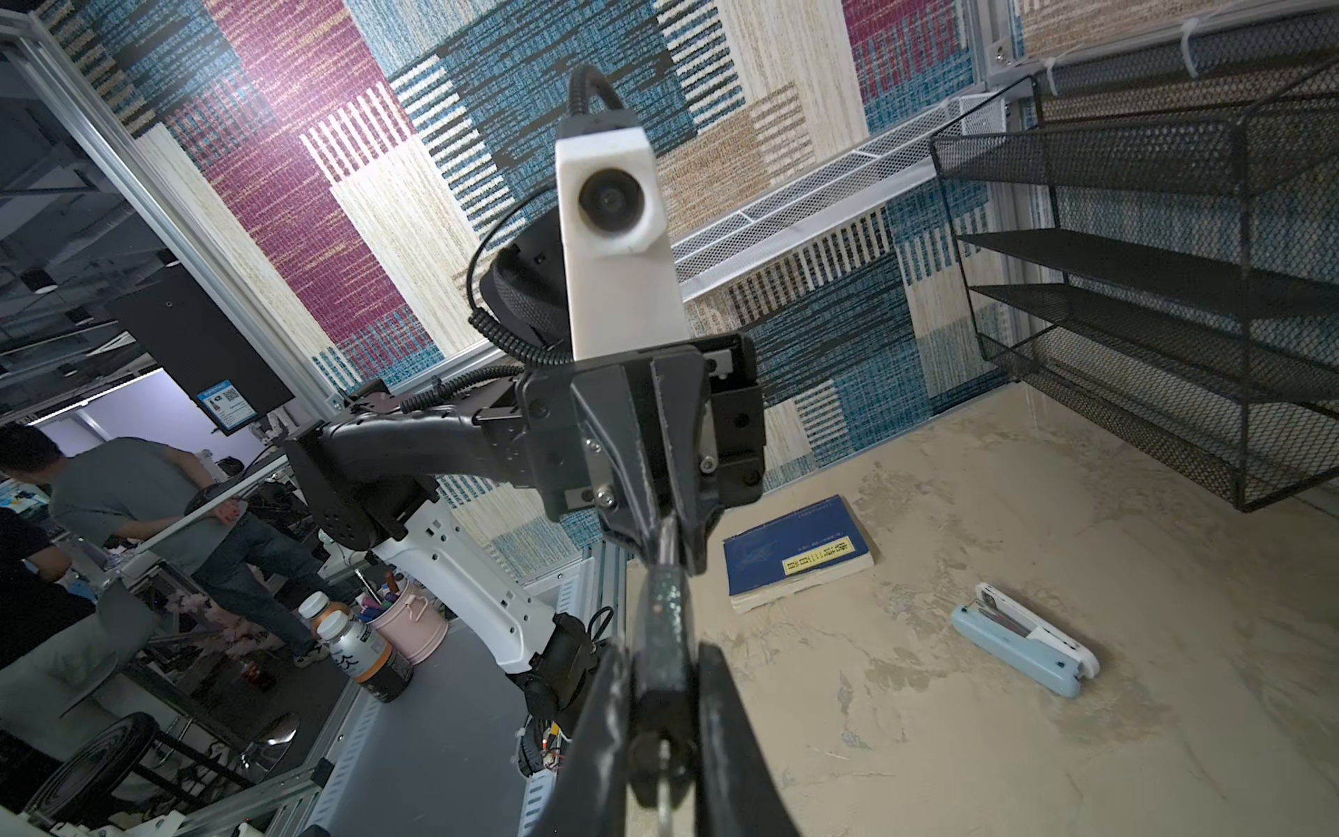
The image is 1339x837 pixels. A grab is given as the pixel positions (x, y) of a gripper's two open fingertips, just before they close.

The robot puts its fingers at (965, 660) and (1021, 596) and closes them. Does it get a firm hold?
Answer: Yes

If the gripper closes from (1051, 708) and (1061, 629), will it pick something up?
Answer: Yes

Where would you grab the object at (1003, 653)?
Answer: [[1027, 702], [1065, 624]]

